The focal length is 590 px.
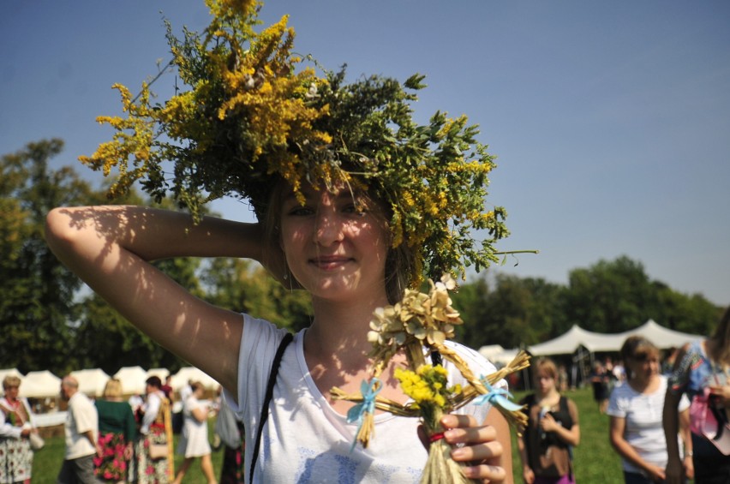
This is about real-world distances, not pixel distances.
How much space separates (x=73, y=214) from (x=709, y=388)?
3.95 meters

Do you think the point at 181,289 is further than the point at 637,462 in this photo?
No

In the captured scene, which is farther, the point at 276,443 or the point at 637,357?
the point at 637,357

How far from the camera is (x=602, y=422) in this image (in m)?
17.7

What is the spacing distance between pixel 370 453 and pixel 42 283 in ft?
119

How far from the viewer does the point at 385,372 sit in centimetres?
209

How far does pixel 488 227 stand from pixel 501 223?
0.18 ft

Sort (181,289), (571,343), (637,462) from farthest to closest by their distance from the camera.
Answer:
(571,343) > (637,462) > (181,289)

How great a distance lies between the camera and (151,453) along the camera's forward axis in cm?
1010

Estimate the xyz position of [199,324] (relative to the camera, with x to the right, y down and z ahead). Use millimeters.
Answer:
(-591, 293, 2100)

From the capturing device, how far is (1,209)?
29562 mm

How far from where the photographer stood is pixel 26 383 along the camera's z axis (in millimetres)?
27172

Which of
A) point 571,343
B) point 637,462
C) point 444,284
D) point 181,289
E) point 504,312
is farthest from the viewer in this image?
point 504,312

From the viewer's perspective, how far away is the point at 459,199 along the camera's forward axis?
6.76 feet

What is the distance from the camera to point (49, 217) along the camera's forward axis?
80.2 inches

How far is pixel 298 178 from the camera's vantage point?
1.94 m

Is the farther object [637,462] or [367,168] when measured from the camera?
[637,462]

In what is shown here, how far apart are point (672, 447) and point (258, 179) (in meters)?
3.97

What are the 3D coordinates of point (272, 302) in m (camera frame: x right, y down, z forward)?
(-6.87, 4.50, 43.56)

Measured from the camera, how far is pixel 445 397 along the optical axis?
158 cm

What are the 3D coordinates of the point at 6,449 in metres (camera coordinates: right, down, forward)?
(-5.26, 3.04, 8.65)

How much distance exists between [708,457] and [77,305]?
36.6 m

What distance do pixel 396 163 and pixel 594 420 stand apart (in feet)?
62.1
